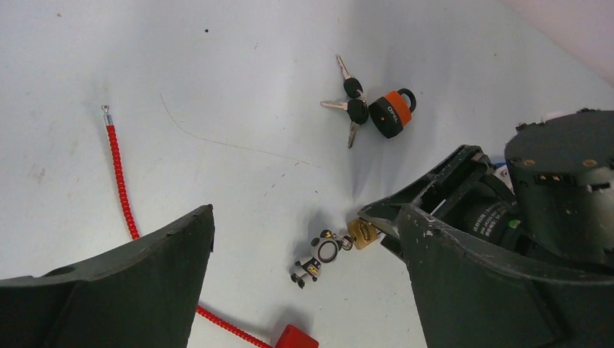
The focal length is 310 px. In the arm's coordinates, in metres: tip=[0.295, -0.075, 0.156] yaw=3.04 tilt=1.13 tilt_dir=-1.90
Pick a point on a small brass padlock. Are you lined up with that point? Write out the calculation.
Small brass padlock: at (361, 230)
Going straight down, the gripper lands at: (234, 226)
Gap right in the picture ≈ 0.132 m
Gap up in the picture ≈ -0.002 m
Picture right, in the arm's axes = (cos(yaw), sin(yaw)) = (cos(3.04), sin(3.04)) = (-0.995, 0.101)
Picture up, in the arm's axes = (-sin(yaw), cos(yaw)) = (-0.101, -0.995)
Move = gap right * picture right + gap up * picture up = 0.132 * (-0.995, 0.101) + (-0.002) * (-0.101, -0.995) = (-0.131, 0.015) m
Target = tip + move = (0.295, -0.075) + (-0.131, 0.015) = (0.164, -0.060) m
Length of the move = sqrt((-0.131)^2 + 0.015^2) = 0.132 m
Lined up (within 0.02 m)? 0.132 >= 0.02, so no
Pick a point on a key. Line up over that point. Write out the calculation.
Key: at (352, 86)
Going straight down, the gripper lands at: (234, 226)
Gap right in the picture ≈ 0.124 m
Gap up in the picture ≈ 0.158 m
Picture right, in the arm's axes = (cos(yaw), sin(yaw)) = (cos(3.04), sin(3.04)) = (-0.995, 0.101)
Picture up, in the arm's axes = (-sin(yaw), cos(yaw)) = (-0.101, -0.995)
Move = gap right * picture right + gap up * picture up = 0.124 * (-0.995, 0.101) + 0.158 * (-0.101, -0.995) = (-0.139, -0.145) m
Target = tip + move = (0.295, -0.075) + (-0.139, -0.145) = (0.156, -0.220) m
Length of the move = sqrt((-0.139)^2 + (-0.145)^2) = 0.201 m
Lined up to begin with (within 0.02 m)? 0.201 >= 0.02, so no
